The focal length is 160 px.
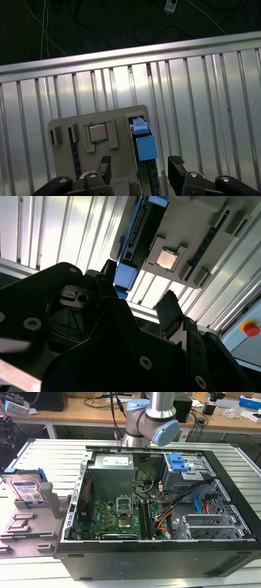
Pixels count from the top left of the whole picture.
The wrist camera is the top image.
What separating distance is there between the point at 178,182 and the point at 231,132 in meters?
0.30

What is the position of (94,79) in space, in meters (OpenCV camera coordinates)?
(-0.076, -0.043, 0.350)

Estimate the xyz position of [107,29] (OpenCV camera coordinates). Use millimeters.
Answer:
(-158, -514, 1180)

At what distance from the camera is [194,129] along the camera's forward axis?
347mm

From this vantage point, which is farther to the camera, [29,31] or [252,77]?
[29,31]

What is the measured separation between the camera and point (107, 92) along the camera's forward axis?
0.34m

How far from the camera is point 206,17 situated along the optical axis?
120.1 centimetres

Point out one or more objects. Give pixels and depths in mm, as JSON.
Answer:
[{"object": "small square CPU chip", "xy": [97, 132], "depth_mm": 323}, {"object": "disk", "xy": [144, 143], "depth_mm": 183}]

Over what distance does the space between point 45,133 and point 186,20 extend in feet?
4.07

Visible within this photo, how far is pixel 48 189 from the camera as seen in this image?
0.09 meters

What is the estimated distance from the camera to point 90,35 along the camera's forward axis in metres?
1.18

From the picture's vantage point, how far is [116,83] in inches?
13.58

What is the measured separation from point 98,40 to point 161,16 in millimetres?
501

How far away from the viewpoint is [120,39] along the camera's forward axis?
3.878ft

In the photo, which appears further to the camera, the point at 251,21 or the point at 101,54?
the point at 251,21

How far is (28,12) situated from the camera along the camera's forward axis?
118.5 centimetres

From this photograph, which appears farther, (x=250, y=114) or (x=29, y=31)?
(x=29, y=31)

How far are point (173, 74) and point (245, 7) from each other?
133.5 centimetres
